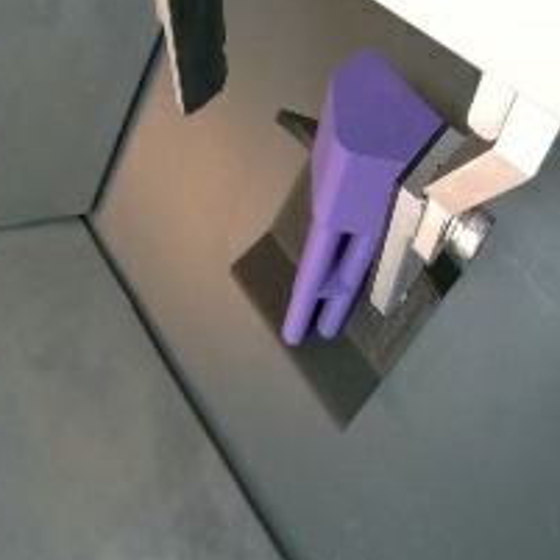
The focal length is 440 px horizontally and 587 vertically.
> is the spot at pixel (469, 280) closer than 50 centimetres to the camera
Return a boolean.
true
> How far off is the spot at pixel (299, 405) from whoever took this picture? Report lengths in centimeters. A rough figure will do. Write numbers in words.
thirty-five centimetres
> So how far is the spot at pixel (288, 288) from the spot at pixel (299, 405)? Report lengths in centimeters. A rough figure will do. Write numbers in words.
eight centimetres
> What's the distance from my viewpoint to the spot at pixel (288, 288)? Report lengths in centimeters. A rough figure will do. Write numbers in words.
thirty-three centimetres
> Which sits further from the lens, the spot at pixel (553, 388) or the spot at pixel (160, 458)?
the spot at pixel (160, 458)
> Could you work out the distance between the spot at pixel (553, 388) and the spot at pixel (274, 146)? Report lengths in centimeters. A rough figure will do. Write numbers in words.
twenty-two centimetres
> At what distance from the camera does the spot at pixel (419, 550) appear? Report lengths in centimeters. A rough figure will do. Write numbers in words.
thirty-two centimetres
